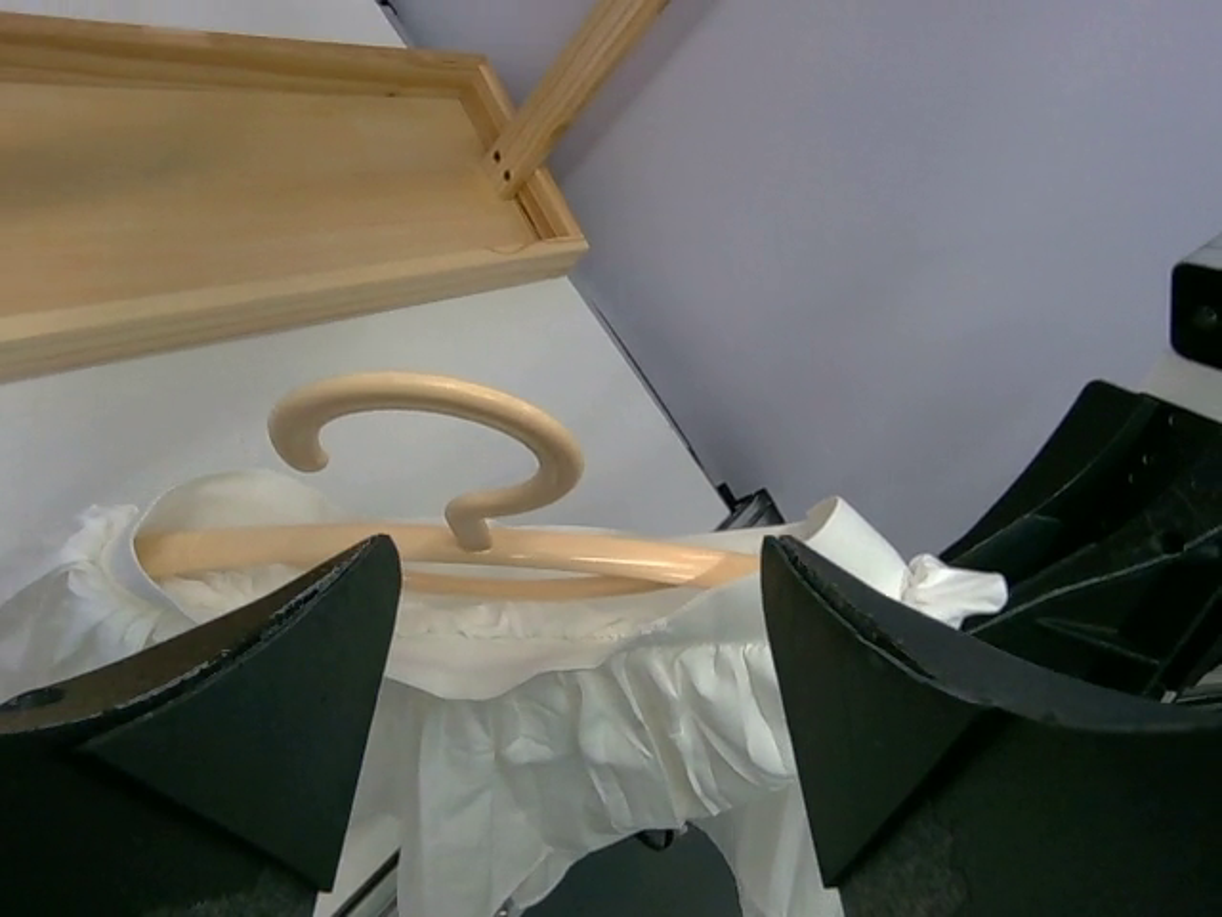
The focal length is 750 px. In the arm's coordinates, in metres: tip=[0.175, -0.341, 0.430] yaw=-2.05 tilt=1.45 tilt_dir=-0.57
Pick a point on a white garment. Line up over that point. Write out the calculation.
White garment: at (554, 730)
Where the gripper would land: (175, 777)
Offset right in the image ≈ 0.074 m
Offset up in the image ≈ -0.006 m (measured parallel to the ground, though from here the point appears above the landing spot)
Image right, in the arm's axes = (cos(yaw), sin(yaw)) = (cos(-2.05), sin(-2.05)) = (-0.461, -0.887)
Image up, in the arm's axes = (-sin(yaw), cos(yaw)) = (0.887, -0.461)
Move = offset right × image right + offset up × image up = 0.074 × (-0.461, -0.887) + (-0.006) × (0.887, -0.461) = (-0.039, -0.063) m
New position = tip + move = (0.175, -0.341) + (-0.039, -0.063) = (0.136, -0.404) m
Distance to move = √((-0.039)² + (-0.063)²) = 0.074 m
Lined up before moving (within 0.02 m)? 0.074 ≥ 0.02, so no
